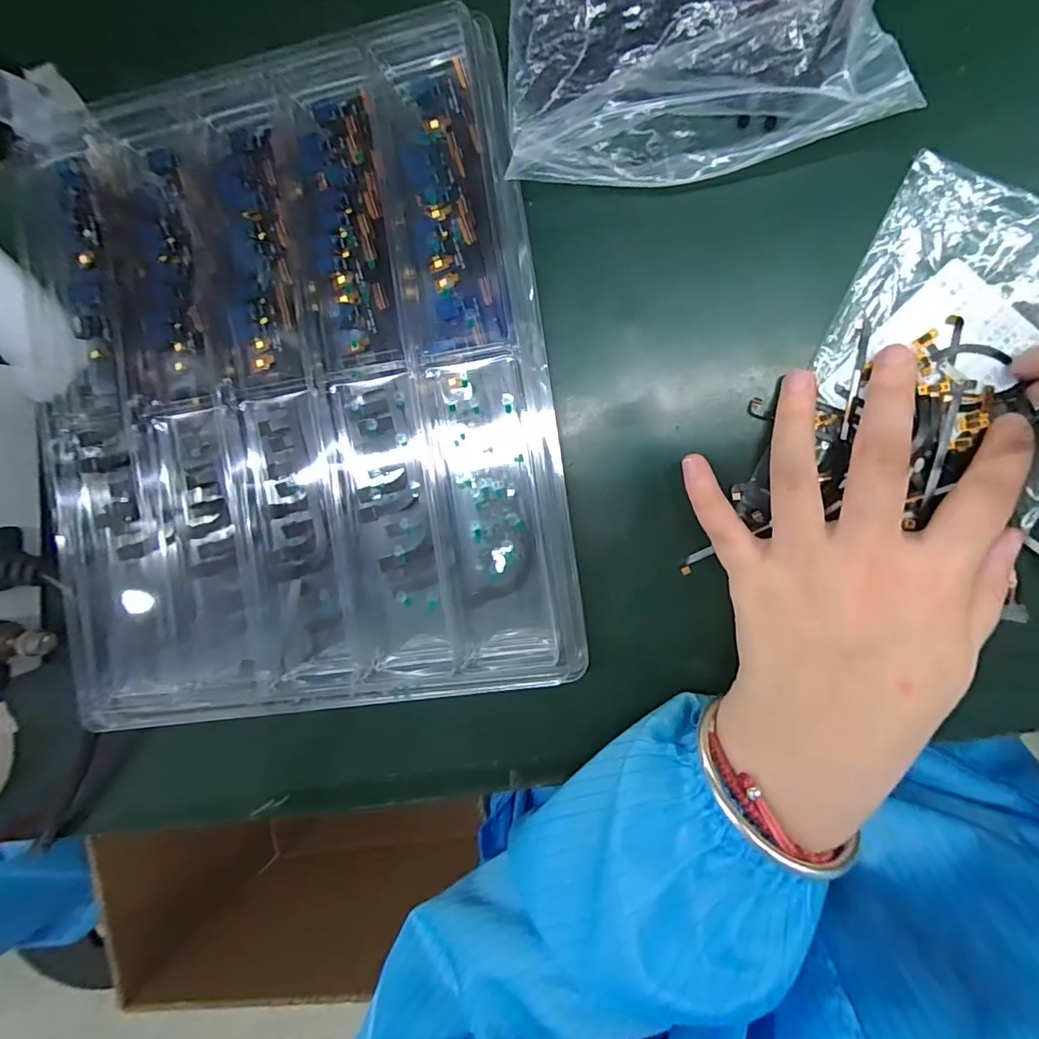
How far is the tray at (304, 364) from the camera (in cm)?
22.7
